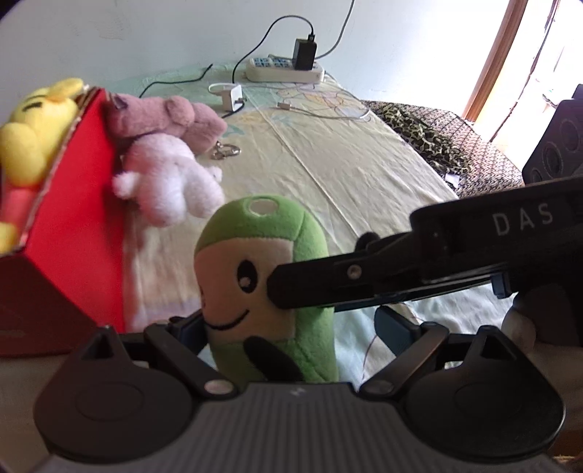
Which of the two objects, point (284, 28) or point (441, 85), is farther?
point (441, 85)

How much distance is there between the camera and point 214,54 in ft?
1.67

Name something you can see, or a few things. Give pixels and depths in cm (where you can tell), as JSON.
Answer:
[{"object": "keyring", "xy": [226, 151]}, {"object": "yellow plush", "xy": [33, 135]}, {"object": "mauve plush", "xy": [171, 120], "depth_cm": 23.1}, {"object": "white plush", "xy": [168, 182], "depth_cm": 18.7}, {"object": "red box", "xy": [84, 175], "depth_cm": 13.7}, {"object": "green plush toy", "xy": [262, 255], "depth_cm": 11.2}]

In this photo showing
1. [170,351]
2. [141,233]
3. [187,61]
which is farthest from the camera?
[187,61]

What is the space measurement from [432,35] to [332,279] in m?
1.01

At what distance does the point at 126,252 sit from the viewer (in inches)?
8.40

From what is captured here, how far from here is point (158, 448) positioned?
35 millimetres

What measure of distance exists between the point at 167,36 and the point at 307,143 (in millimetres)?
447

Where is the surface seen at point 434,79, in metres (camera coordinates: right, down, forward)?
(0.520, -0.633, 0.823)

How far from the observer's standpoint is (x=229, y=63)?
1.778 ft

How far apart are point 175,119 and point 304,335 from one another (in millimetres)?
241

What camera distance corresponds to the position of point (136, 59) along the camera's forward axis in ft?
1.39

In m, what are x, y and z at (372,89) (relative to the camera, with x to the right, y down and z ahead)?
(0.239, -0.508, 0.781)

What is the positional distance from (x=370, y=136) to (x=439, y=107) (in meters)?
0.85

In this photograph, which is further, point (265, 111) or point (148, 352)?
point (265, 111)

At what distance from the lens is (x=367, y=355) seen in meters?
0.20

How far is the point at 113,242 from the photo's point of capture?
0.618ft

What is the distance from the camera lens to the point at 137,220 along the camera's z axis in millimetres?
237
